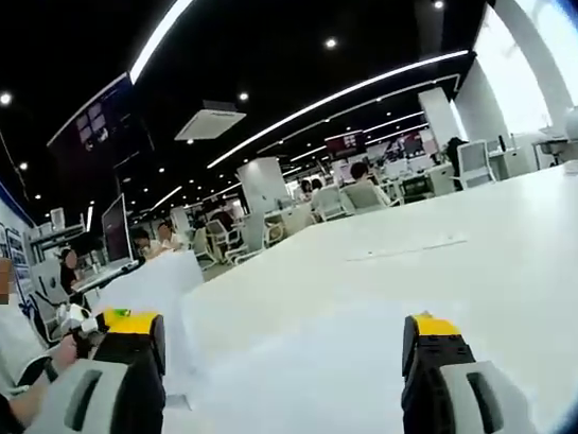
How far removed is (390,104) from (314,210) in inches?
148.24

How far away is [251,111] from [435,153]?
435.1cm

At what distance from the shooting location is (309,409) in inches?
5.73

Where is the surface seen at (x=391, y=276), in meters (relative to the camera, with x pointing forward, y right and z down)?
(0.357, 0.183, 0.105)

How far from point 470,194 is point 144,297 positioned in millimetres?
1038

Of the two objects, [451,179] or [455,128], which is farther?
[455,128]

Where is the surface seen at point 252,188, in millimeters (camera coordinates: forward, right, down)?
(5071, -827, -660)

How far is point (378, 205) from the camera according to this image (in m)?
2.27

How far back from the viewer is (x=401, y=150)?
5.12m

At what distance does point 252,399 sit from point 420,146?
611.0cm

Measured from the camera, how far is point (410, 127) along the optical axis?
4986mm

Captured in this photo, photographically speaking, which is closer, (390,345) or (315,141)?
(390,345)

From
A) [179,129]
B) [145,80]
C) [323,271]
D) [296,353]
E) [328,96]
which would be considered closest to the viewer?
[296,353]

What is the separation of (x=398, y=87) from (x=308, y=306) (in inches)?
223.17

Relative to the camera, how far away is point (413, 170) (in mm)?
3011

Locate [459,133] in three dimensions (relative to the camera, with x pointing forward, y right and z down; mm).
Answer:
(4004, 4196, -2055)

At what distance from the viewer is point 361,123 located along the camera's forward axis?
5.35 metres

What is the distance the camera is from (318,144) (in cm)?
521.5

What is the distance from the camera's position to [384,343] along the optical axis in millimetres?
204

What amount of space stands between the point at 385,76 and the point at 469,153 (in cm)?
239.4

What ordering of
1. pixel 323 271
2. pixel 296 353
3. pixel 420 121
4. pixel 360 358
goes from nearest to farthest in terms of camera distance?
pixel 360 358 → pixel 296 353 → pixel 323 271 → pixel 420 121

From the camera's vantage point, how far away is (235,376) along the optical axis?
216 mm

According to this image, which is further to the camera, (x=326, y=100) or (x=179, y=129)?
(x=326, y=100)
